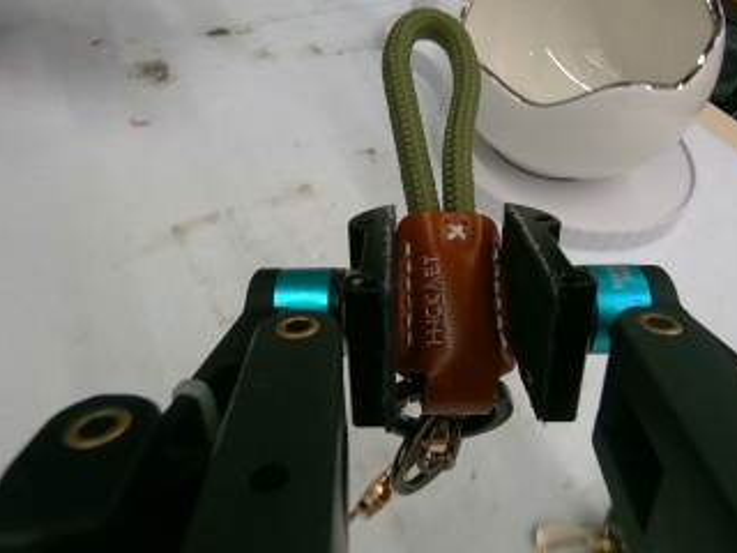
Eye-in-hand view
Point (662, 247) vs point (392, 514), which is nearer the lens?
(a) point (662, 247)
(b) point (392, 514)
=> (b)
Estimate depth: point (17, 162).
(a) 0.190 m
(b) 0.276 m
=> (b)
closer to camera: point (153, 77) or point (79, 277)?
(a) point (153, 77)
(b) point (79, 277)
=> (b)
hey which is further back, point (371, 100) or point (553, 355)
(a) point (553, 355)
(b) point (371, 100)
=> (b)
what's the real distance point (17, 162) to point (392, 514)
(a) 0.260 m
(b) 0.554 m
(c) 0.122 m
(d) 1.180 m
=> (a)
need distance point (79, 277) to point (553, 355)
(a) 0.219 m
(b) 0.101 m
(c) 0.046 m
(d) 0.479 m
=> (a)
